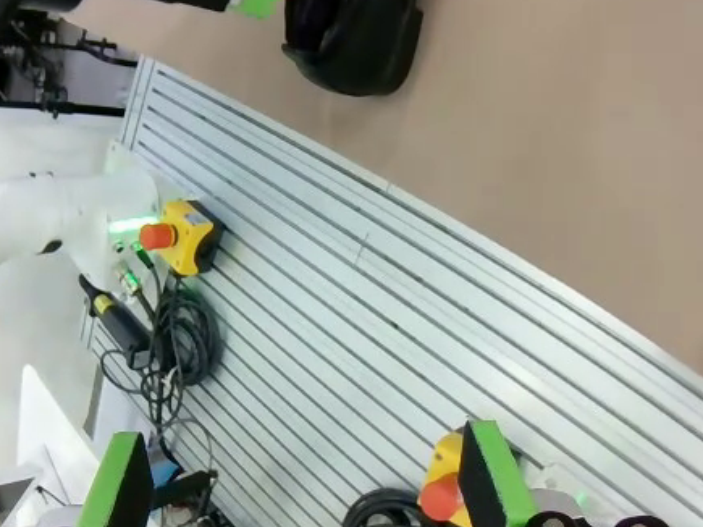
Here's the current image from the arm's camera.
Operator: What depth does the camera see the yellow emergency button located at 178,238 at?
[A] 76 centimeters [B] 183 centimeters [C] 118 centimeters [D] 49 centimeters
Robot: A
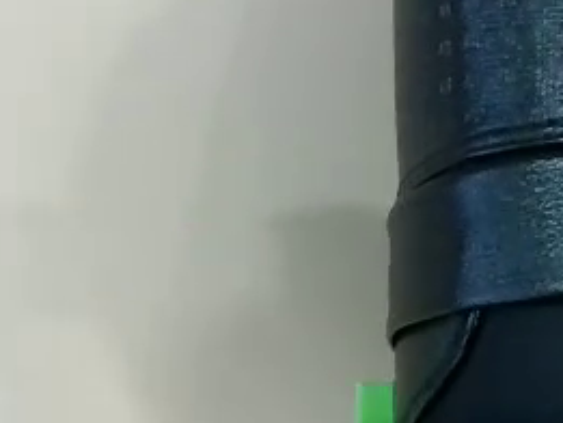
Operator: What depth does the camera see the surface at 484,247 at?
[A] 20 centimeters [B] 11 centimeters [C] 37 centimeters
Robot: B
